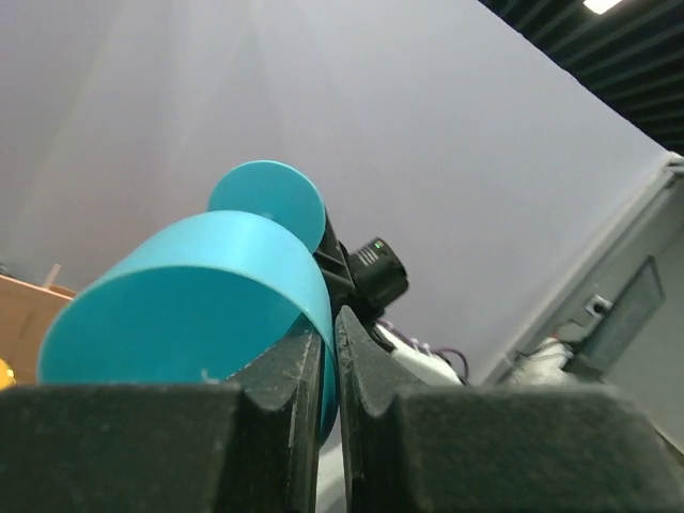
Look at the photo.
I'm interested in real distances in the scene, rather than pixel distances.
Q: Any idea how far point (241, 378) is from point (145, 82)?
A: 87.8 cm
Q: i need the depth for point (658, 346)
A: 289.4 cm
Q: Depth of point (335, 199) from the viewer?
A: 81.4 cm
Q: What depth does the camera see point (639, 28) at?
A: 241.1 cm
